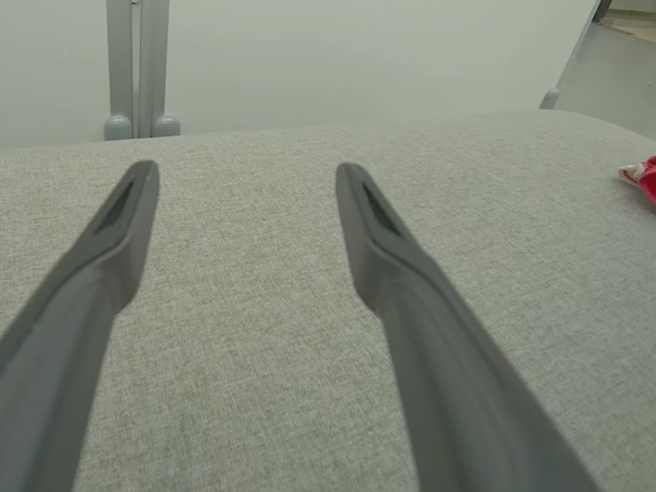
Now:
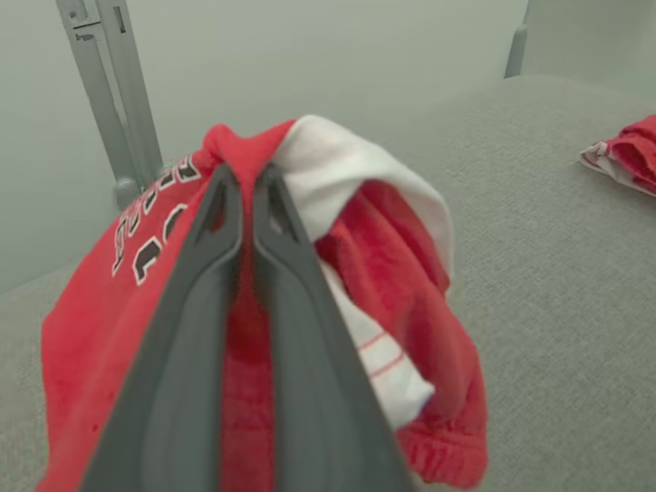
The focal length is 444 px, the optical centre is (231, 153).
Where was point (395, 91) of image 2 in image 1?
[417, 115]
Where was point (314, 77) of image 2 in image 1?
[341, 71]
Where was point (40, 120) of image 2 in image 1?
[50, 23]
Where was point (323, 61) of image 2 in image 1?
[353, 56]
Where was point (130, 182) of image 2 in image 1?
[124, 121]
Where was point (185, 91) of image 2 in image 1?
[207, 41]
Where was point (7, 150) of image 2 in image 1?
[7, 44]
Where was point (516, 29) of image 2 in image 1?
[547, 90]
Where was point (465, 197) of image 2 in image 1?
[495, 176]
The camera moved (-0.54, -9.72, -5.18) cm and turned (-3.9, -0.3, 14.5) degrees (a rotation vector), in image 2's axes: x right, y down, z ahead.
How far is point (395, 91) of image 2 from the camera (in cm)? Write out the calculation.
Match in image 1: (417, 115)
Lens distortion: small
Without the rotation = (417, 115) rotated by (3.9, 0.3, -14.5) degrees = (402, 38)
Disparity in y = 38 - 91 = -53 px
Pixels from centre = 38 - 153 = -115 px
Depth = (focal length * move down - pixels from centre * move ahead) / disparity = (444 * (-9.72) - (-115) * (-5.18)) / (-53) = (-4315.68 - 595.7) / (-53) = -4911.38 / (-53) = 92.7 cm
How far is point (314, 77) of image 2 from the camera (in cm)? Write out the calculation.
Match in image 1: (341, 71)
Lens distortion: small
Without the rotation = (341, 71) rotated by (3.9, 0.3, -14.5) degrees = (317, 14)
Disparity in y = 14 - 77 = -63 px
Pixels from centre = 14 - 153 = -139 px
Depth = (focal length * move down - pixels from centre * move ahead) / disparity = (444 * (-9.72) - (-139) * (-5.18)) / (-63) = (-4315.68 - 720.02) / (-63) = -5035.7 / (-63) = 79.9 cm
